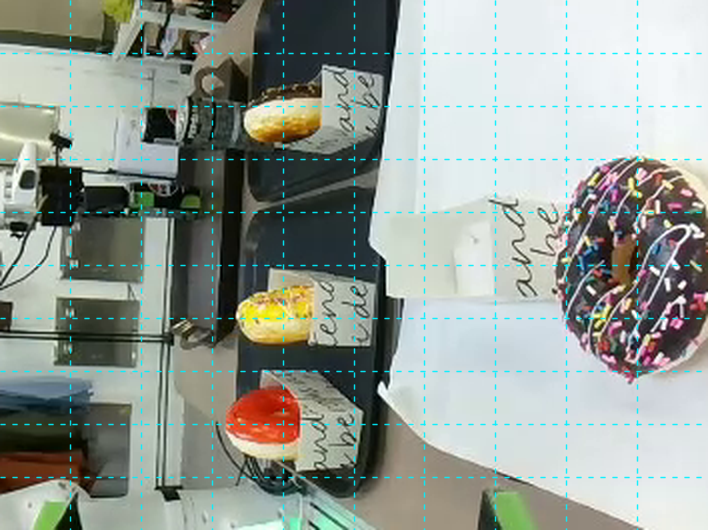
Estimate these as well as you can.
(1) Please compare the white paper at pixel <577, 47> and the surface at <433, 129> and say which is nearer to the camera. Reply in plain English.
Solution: That would be the white paper at pixel <577, 47>.
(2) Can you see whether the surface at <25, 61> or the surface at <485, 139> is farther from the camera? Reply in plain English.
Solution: Looks like the surface at <25, 61>.
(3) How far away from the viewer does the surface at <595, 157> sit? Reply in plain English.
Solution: About 0.347 m.
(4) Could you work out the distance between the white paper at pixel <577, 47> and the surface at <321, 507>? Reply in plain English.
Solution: It's about 0.766 m.
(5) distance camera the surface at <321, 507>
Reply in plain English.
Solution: That's 0.961 m.
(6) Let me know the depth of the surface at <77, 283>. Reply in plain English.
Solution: It's about 3.642 m away.
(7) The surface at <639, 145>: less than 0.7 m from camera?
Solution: Yep.
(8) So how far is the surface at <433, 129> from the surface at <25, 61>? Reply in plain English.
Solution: It comes to 3.696 m.
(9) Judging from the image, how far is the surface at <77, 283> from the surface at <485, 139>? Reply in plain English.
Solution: 3.571 m or so.
